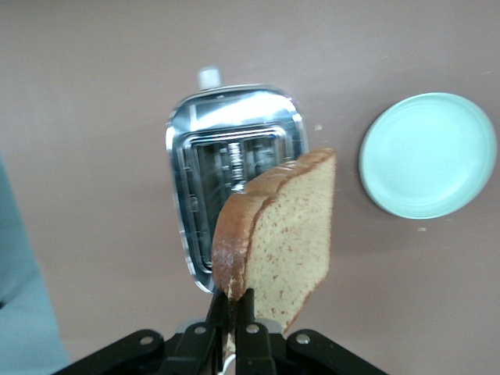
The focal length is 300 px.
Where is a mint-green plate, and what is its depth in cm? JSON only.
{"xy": [427, 156], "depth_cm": 49.0}
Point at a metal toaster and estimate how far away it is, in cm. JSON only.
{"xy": [230, 133], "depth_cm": 32.6}
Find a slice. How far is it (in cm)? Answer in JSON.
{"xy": [273, 230], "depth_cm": 16.3}
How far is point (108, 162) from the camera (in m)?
0.54
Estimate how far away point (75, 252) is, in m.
0.59
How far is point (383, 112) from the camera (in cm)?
48.5
